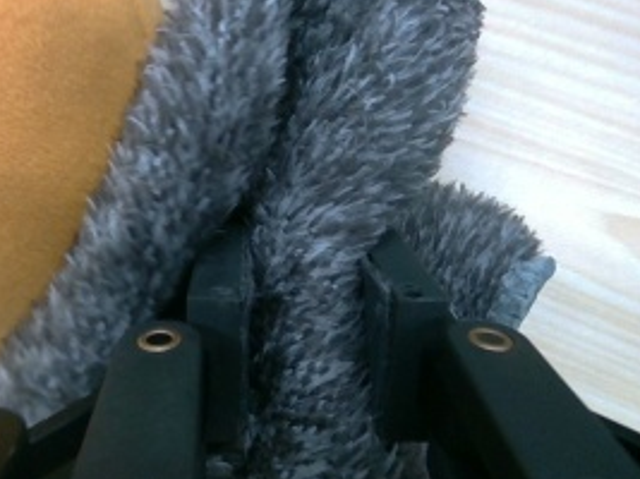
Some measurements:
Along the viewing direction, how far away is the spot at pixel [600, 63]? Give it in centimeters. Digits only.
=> 19.2
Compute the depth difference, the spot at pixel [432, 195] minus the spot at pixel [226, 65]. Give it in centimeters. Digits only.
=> 3.6
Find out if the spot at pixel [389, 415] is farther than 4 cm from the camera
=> yep
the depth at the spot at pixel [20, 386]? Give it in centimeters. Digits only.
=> 7.8
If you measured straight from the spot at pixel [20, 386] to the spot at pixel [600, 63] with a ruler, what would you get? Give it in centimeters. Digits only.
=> 20.2
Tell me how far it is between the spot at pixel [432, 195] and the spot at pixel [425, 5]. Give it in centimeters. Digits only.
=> 4.0
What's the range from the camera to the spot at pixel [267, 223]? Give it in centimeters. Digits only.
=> 8.8
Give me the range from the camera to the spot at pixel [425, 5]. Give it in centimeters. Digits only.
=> 8.8
